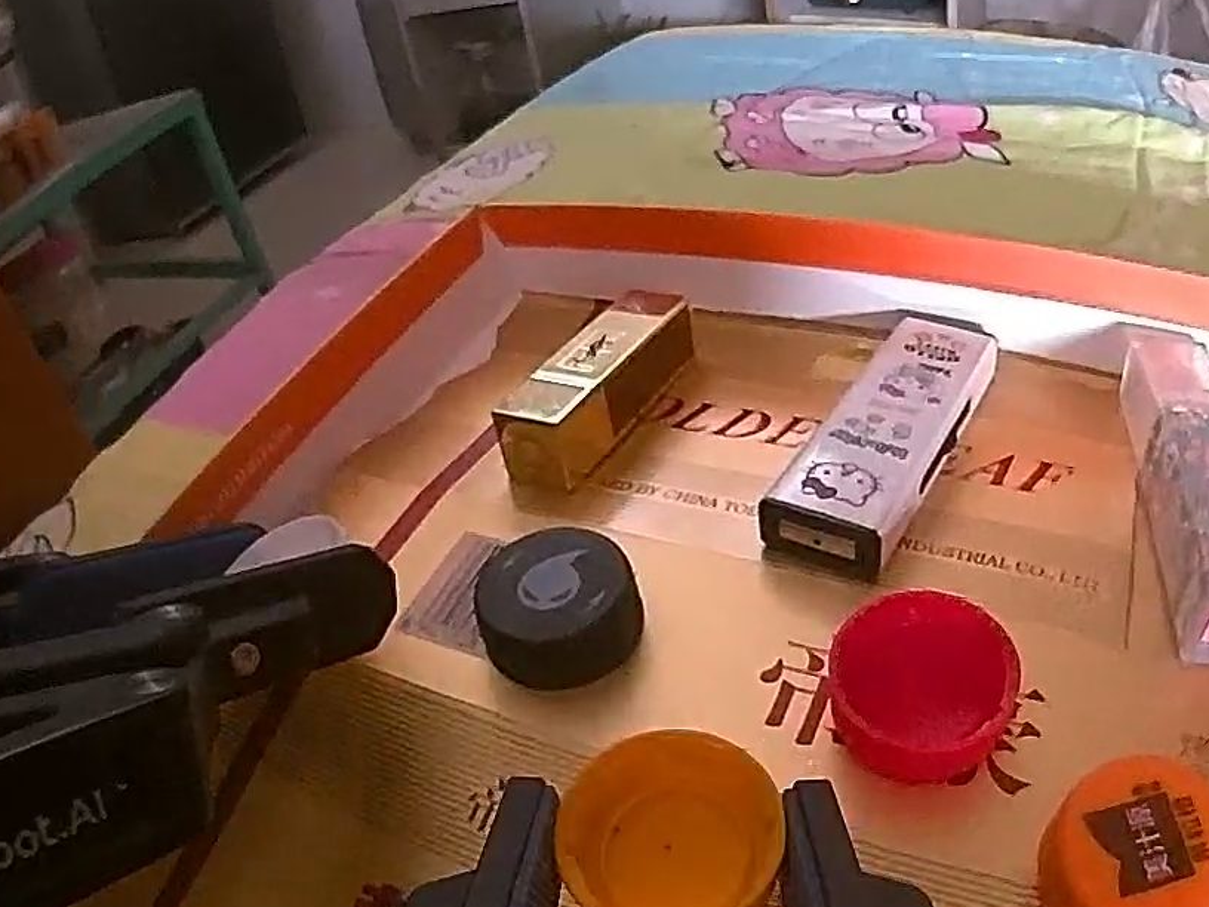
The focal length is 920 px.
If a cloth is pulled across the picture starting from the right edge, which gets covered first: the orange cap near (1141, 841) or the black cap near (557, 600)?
the orange cap

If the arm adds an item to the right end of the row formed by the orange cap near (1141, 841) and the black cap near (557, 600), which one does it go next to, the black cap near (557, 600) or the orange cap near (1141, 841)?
the orange cap

